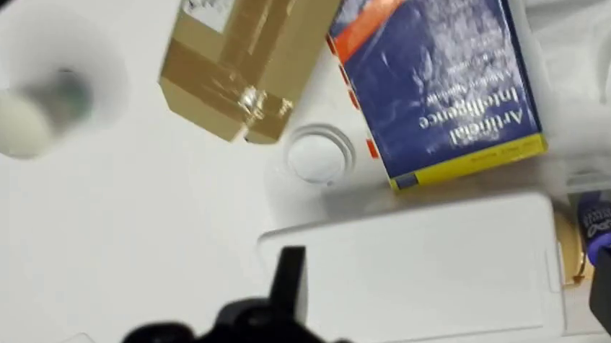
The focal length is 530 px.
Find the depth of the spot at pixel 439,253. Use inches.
Maybe 22.4in.

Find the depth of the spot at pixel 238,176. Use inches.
Maybe 28.6in.

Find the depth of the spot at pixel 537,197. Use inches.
Maybe 20.3in.

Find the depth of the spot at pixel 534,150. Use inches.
Maybe 22.8in.

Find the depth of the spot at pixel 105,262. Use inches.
Maybe 33.3in.

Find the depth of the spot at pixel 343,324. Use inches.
Maybe 25.1in.

